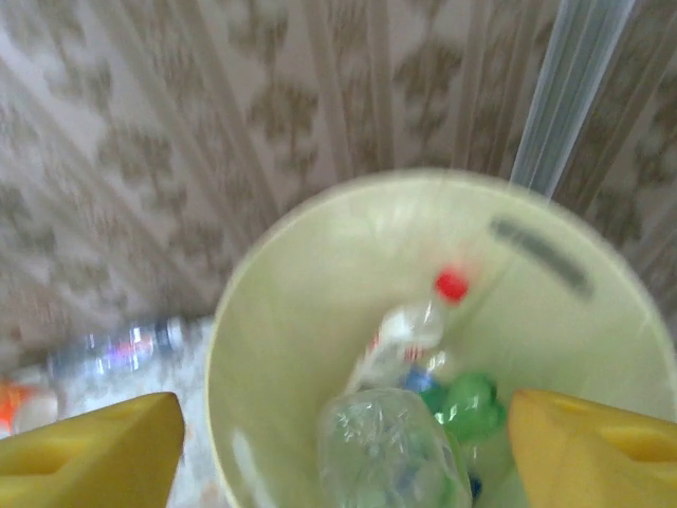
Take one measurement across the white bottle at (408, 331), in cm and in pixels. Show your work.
Actual size ~ 16.8 cm
Opposite edges: (346, 391), (465, 279)
Size in the image = sqrt((465 - 346)**2 + (391 - 279)**2) = 163 px
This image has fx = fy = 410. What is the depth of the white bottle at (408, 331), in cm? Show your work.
Depth = focal length * actual size / size in the image = 410 * 16.8 / 163 = 42.3 cm
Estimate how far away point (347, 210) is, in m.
0.319
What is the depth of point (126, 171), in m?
0.386
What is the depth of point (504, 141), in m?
0.488
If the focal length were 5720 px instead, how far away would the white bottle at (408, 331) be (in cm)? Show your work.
Depth = focal length * actual size / size in the image = 5720 * 16.8 / 163 = 589.5 cm
